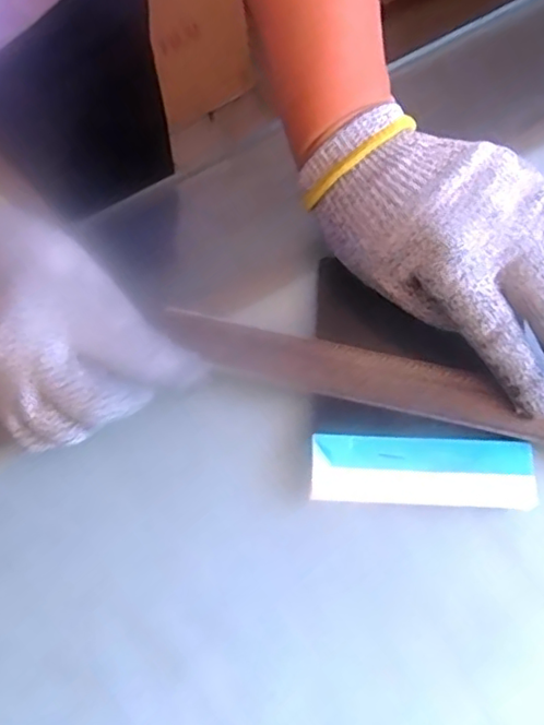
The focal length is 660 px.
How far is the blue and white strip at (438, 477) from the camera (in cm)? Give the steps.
Edge pixels: (312, 465), (535, 476)
True span: about 10.4 cm
Span in the image = sqrt((535 - 312)^2 + (476 - 465)^2) = 223 px
Distance from the camera = focal length * true span / span in the image = 660 * 10.4 / 223 = 30.8 cm
